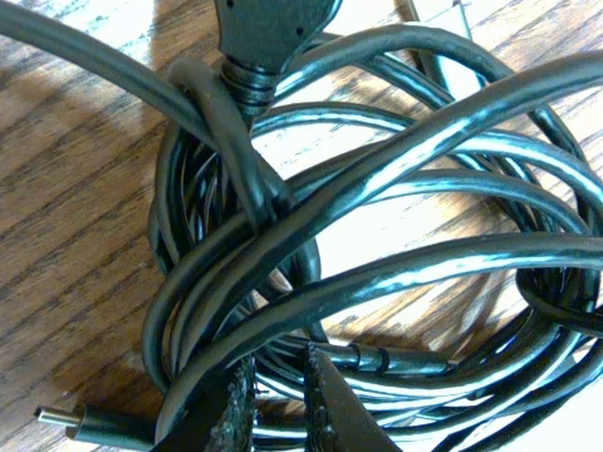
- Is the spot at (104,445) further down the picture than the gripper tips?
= yes
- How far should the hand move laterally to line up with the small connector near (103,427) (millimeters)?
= 38 left
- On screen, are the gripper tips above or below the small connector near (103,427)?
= above
